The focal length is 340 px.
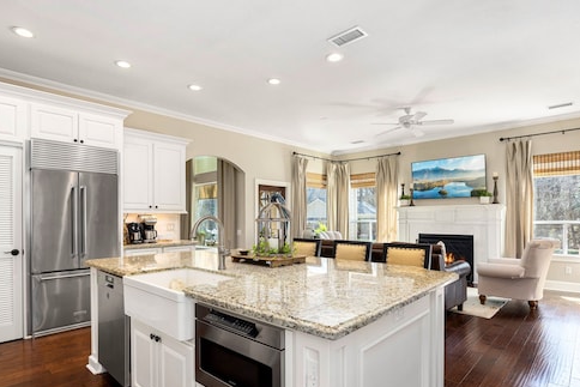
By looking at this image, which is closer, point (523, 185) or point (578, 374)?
point (578, 374)

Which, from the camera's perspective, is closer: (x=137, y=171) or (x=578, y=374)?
(x=578, y=374)

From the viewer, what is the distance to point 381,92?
4.65m

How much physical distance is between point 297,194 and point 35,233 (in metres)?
4.88

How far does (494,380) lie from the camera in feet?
8.63

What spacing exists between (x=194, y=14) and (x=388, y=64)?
205 cm

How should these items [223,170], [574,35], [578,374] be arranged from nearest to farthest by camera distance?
[578,374]
[574,35]
[223,170]

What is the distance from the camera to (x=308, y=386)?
1231mm

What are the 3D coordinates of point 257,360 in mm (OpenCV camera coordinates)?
(-139, 698, 1383)

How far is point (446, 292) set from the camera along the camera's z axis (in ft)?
13.4

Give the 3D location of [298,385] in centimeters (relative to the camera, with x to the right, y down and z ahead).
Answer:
(3, 73, 126)

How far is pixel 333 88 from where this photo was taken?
14.7 feet

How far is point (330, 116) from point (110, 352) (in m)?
4.57

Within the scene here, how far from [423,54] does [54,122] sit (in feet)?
12.9

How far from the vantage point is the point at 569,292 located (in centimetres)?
553

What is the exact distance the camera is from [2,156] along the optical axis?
339 cm

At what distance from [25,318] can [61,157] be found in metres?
1.72

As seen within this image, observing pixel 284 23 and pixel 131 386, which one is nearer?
pixel 131 386

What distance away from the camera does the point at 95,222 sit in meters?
3.86

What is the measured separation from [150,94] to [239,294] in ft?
12.7

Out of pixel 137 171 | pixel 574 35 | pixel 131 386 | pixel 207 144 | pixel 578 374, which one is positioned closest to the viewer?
pixel 131 386

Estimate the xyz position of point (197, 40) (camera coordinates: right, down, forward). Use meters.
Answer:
(-0.86, -1.40, 3.26)

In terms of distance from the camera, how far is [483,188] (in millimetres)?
6383
